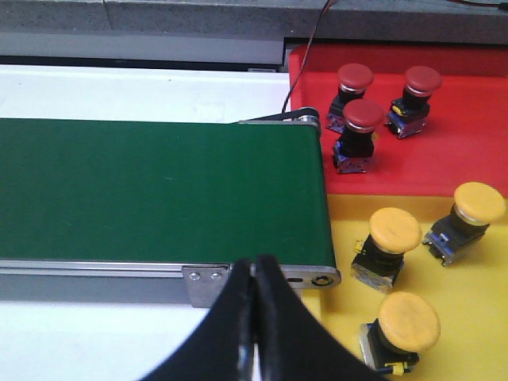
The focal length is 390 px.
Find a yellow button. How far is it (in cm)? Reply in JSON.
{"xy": [409, 325], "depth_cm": 24.5}
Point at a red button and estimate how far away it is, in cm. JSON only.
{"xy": [355, 75], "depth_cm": 41.2}
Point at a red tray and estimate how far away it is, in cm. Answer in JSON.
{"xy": [461, 147], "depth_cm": 45.3}
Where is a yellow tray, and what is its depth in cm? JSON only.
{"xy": [466, 291], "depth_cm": 34.0}
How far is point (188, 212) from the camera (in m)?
0.309
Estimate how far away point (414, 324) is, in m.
0.245
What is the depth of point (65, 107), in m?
0.494
